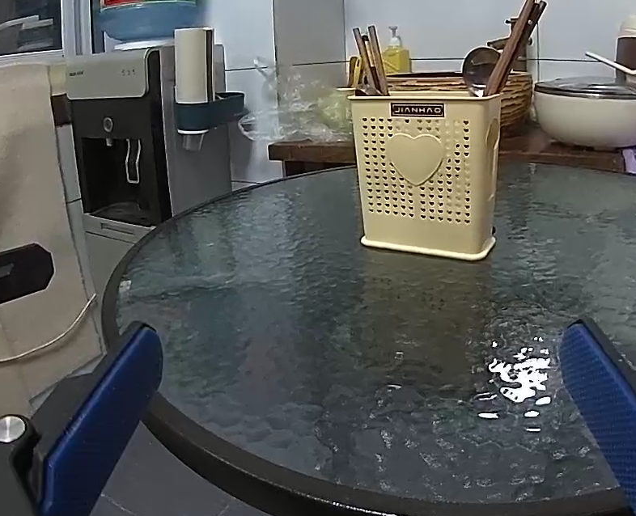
* **the metal ladle at [477, 66]/point [577, 8] closer to camera:** The metal ladle at [477, 66]
* **dist the metal ladle at [477, 66] to point [13, 23]:** 1193 millimeters
* **depth separation point [200, 390] to point [13, 23]:** 704 millimeters
* **nearer the camera, point [49, 301] or point [194, 376]:** Point [194, 376]
